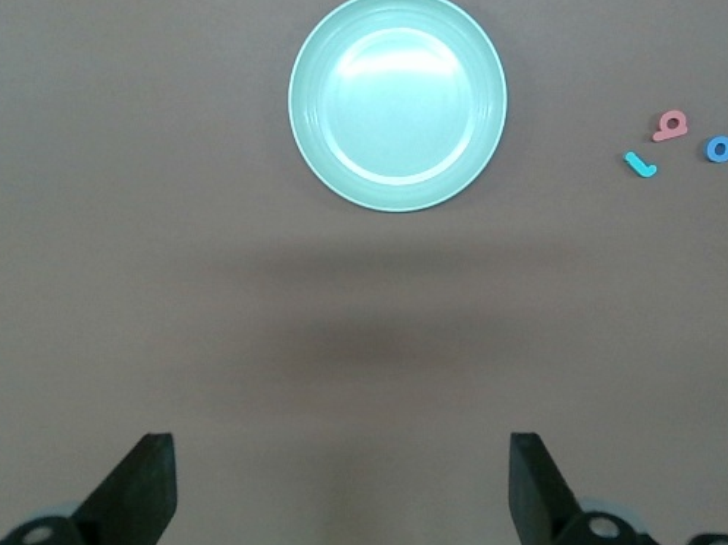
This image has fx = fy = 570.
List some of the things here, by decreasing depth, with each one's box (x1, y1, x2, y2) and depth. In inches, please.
blue plastic letter: [624, 152, 658, 178]; 21.1 in
pink plastic letter: [652, 110, 689, 142]; 21.0 in

